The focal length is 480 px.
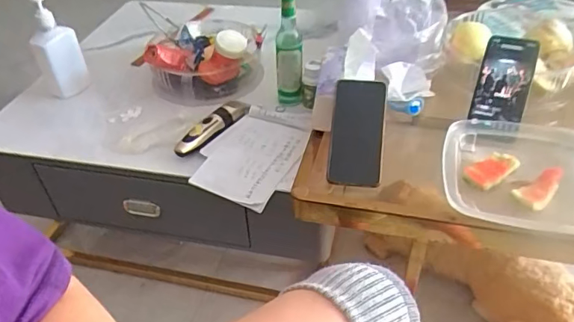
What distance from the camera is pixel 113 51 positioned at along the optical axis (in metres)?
1.204

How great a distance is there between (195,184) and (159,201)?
112mm

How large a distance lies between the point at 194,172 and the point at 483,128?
1.542 ft

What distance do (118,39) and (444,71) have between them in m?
0.811

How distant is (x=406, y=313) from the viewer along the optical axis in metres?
0.431

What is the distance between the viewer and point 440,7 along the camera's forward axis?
81.3cm

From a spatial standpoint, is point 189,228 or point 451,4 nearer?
point 189,228

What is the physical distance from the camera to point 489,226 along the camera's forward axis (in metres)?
0.616

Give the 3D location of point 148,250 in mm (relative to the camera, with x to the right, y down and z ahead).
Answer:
(-358, 231, 1204)

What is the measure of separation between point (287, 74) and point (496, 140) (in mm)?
395

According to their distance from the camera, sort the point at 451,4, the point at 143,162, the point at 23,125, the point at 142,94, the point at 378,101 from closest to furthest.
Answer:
the point at 378,101, the point at 143,162, the point at 23,125, the point at 142,94, the point at 451,4

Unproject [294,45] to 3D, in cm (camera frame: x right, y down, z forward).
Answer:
(1.2, -21.1, 89.6)

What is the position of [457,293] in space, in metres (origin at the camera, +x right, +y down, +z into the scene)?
(0.364, 0.285, 1.006)

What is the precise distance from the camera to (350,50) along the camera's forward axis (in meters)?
0.754

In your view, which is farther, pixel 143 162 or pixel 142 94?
pixel 142 94

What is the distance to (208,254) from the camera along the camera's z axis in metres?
1.144

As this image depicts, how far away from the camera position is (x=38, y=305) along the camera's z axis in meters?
0.265

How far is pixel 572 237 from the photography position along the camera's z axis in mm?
590

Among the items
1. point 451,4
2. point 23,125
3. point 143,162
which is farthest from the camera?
point 451,4

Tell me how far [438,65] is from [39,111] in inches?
31.02

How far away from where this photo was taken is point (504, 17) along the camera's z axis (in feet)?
3.524

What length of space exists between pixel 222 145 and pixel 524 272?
0.605m

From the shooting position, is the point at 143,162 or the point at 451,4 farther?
the point at 451,4
